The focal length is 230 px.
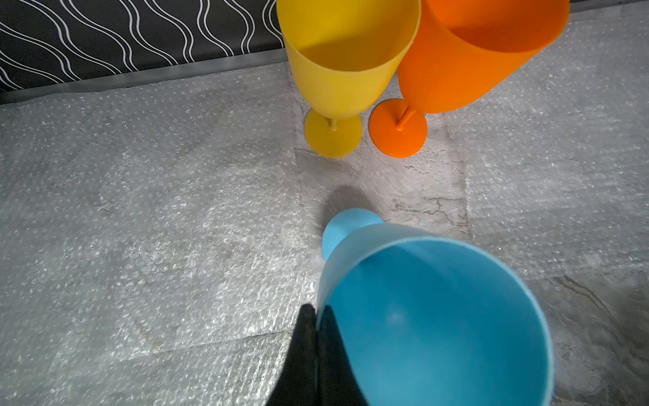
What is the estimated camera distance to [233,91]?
0.984 ft

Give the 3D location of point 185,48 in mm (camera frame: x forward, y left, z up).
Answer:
(300, 180, 181)

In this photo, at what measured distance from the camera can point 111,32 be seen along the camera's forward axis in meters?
0.270

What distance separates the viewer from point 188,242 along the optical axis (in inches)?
10.53

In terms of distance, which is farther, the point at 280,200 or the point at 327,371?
the point at 280,200

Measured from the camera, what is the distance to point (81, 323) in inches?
10.00

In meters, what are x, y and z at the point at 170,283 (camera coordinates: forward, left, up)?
(0.260, 0.173, -0.095)

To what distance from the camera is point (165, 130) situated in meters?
0.288

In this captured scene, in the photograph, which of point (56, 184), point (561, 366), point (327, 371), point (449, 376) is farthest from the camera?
point (56, 184)

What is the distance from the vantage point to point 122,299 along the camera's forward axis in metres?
0.257

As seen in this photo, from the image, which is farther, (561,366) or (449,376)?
(561,366)

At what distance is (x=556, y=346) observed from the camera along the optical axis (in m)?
0.251

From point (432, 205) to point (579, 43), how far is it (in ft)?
1.016

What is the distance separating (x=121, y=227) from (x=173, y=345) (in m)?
0.143

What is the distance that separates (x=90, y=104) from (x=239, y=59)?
0.198 meters

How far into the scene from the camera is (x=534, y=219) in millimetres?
273

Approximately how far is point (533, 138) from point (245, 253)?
1.263 feet
